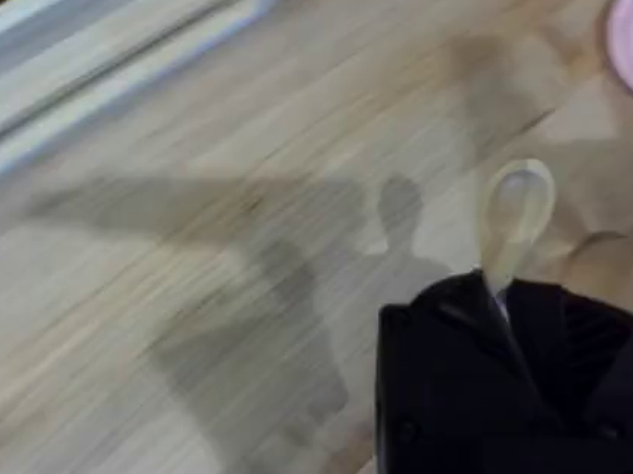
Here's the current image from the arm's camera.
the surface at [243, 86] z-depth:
298 mm
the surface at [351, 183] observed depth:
305 mm
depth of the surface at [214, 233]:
291 mm
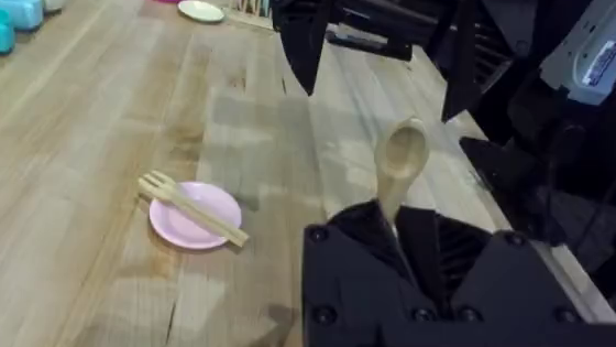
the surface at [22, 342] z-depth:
243 mm
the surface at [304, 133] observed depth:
523 mm
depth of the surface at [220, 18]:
722 mm
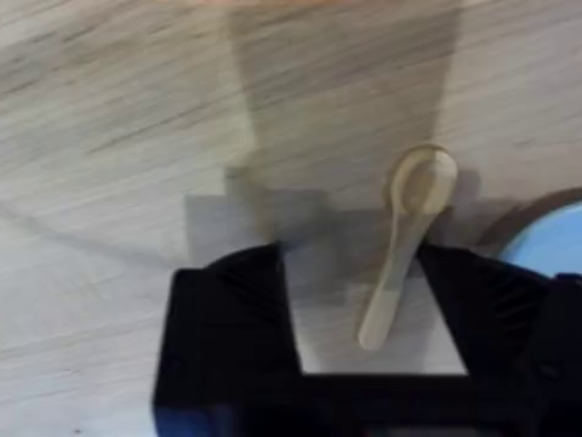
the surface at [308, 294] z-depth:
222 mm
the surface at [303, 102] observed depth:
174 mm
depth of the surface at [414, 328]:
239 mm
